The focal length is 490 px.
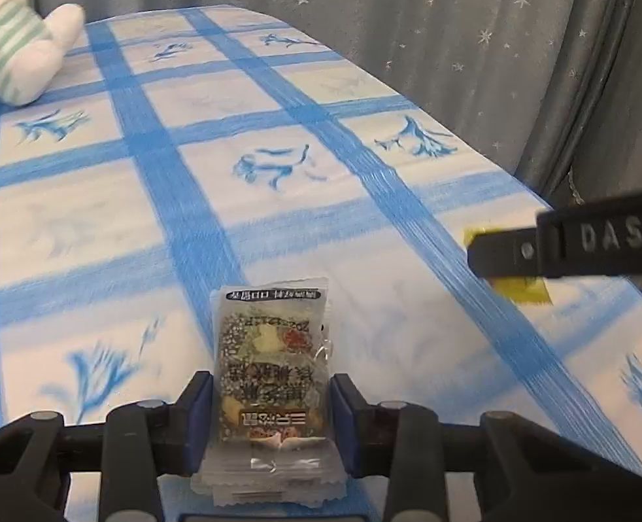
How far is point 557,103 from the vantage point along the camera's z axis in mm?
1094

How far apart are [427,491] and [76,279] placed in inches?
7.44

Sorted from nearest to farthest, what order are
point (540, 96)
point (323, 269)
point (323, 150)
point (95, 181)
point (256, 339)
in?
point (256, 339), point (323, 269), point (95, 181), point (323, 150), point (540, 96)

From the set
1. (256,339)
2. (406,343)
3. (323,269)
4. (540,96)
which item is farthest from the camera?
(540,96)

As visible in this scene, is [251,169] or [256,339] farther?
[251,169]

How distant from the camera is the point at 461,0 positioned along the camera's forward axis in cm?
84.0

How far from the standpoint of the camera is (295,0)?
0.672 meters

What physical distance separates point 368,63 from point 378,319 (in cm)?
72.5

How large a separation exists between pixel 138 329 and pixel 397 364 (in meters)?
0.109

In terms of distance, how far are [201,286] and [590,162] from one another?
120.5 cm

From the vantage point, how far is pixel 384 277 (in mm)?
235

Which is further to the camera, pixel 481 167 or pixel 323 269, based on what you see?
pixel 481 167

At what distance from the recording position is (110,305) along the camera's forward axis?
198 millimetres

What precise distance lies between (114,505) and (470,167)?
1.016 feet

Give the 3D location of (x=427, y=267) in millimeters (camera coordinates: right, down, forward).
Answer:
(54, 3, 246)

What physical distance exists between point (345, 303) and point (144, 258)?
0.318ft

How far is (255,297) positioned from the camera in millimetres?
167

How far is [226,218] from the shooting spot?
0.816 ft

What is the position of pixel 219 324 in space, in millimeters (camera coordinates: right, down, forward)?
(-34, 21, 160)

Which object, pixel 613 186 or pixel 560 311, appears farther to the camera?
pixel 613 186

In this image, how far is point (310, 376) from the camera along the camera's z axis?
150mm

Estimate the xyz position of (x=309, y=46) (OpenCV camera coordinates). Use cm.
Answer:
(-0.8, -21.9, 46.5)

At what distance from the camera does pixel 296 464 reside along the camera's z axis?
0.133m
